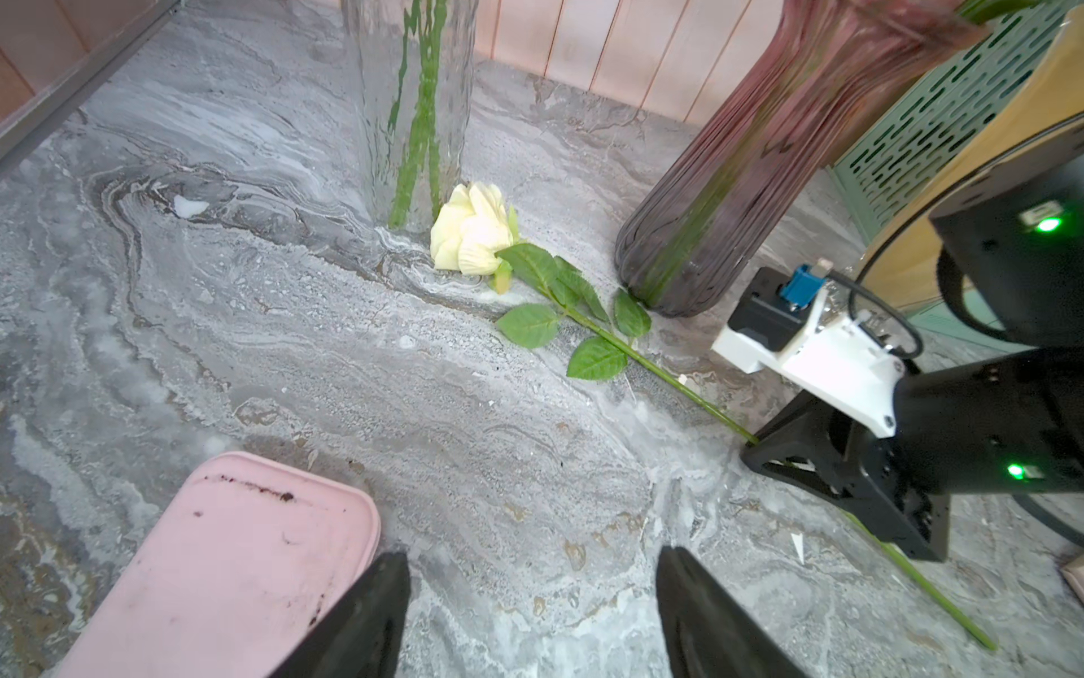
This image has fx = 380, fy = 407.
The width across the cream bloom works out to 2 inches.
